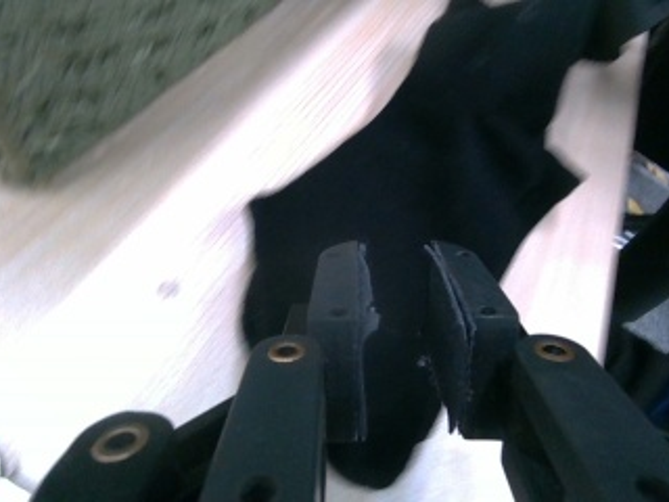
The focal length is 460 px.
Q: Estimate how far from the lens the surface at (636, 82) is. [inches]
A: 11.8 in.
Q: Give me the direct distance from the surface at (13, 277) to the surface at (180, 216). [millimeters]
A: 48 mm.
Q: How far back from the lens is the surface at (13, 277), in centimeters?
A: 12.6 cm.
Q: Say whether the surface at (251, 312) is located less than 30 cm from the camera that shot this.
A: Yep.
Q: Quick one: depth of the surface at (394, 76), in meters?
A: 0.216 m.
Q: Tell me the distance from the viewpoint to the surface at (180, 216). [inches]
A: 5.9 in.
